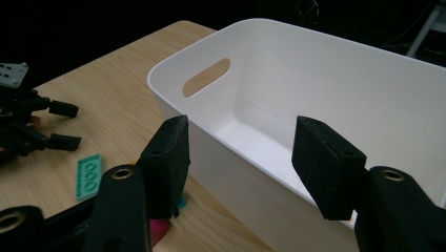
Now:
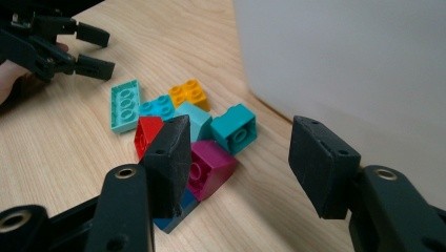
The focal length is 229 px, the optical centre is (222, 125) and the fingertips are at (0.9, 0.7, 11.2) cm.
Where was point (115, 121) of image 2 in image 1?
[79, 191]
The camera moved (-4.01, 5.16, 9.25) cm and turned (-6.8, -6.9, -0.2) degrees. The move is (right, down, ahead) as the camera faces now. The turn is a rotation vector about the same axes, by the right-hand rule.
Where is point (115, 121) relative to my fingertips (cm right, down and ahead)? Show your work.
Same point in image 1: (79, 191)
Lens distortion: small
With the camera's turn undone = (79, 191) rotated by (6.8, 6.9, 0.2) degrees = (118, 159)
Disparity in y = 159 - 121 = 38 px
Pixels from centre = 159 - 125 = 34 px
Depth = (focal length * move down - pixels from centre * move ahead) / disparity = (229 * 5.16 - 34 * 9.25) / 38 = (1181.64 - 314.5) / 38 = 867.14 / 38 = 22.8 cm
Right of the camera = (x - centre x) * depth / focal length = (115 - 222) * 22.8 / 229 = -10.7 cm
Down from the camera = (y - centre y) * depth / focal length = (121 - 125) * 22.8 / 229 = -0.4 cm
Offset = (right, down, depth) - fingertips = (-10.7, -0.4, 22.8) - (0.9, 0.7, 11.2) = (-11.6, -1.1, 11.6) cm
Would the fingertips close on that exact spot? no
